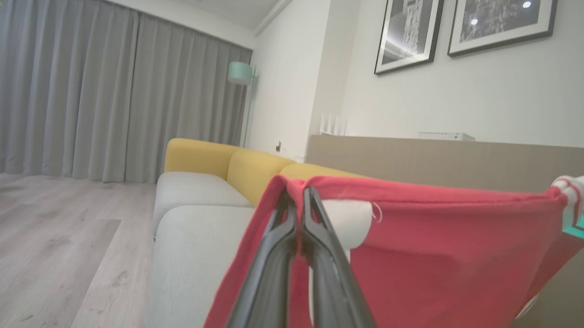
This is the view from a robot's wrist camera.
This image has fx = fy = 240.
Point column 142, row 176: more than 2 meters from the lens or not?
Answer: Yes.
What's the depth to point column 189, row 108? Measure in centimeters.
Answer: 319.3 centimeters.
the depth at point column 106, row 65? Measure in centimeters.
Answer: 272.6 centimeters.
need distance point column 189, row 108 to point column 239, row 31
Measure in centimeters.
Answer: 127.4 centimeters.
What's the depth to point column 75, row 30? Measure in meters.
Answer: 2.562 meters.
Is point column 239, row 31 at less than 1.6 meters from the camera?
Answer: No.
